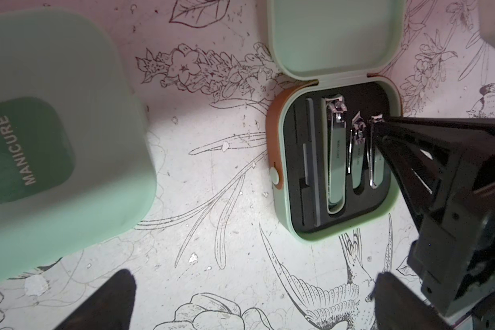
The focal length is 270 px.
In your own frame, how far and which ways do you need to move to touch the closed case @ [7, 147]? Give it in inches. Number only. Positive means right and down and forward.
[-4.3, -1.1, 1.7]

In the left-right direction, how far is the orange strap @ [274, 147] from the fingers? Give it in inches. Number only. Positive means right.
0.5

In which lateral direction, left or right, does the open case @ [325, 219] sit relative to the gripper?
right

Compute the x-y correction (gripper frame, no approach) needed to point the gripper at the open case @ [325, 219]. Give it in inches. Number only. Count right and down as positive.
[2.1, 2.4]

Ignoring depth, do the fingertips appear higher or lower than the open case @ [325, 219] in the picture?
lower

